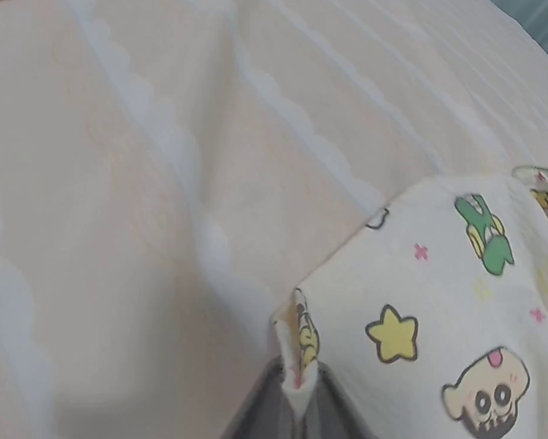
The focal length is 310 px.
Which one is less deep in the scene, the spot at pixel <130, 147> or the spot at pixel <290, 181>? spot at pixel <130, 147>
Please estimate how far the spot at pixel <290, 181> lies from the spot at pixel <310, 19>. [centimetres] 17.0
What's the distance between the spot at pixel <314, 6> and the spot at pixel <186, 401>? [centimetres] 29.1
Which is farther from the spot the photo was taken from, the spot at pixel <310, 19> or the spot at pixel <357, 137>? spot at pixel <310, 19>
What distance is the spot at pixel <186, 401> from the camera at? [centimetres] 7.9
